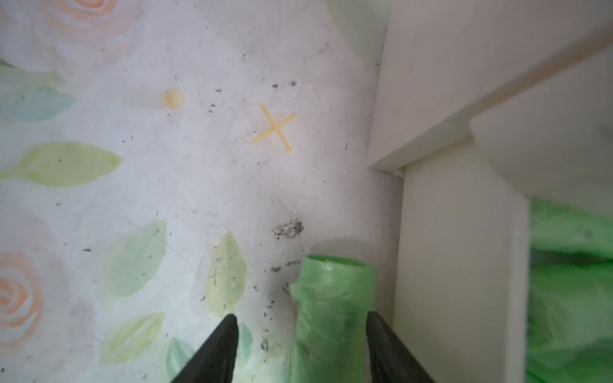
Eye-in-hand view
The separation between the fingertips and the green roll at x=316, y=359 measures 1.6 cm.
